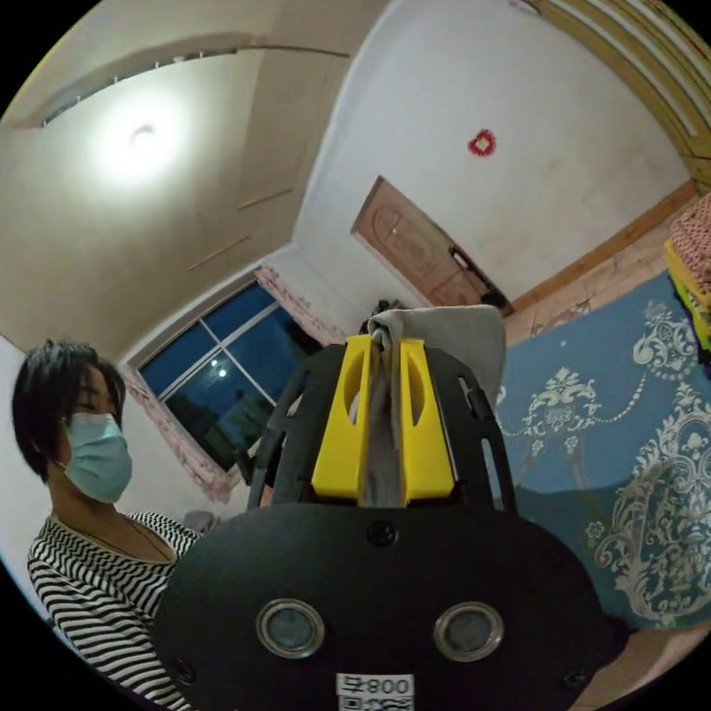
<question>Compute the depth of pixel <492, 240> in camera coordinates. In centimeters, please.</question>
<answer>232 centimeters</answer>
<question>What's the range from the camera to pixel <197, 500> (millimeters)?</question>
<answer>2891 millimeters</answer>
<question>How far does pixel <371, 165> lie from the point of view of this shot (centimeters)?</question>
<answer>253 centimeters</answer>
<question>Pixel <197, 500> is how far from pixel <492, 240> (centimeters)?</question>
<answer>524 centimeters</answer>
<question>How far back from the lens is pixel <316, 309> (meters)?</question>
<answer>4.29 meters</answer>
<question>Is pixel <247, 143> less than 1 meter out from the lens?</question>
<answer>No</answer>
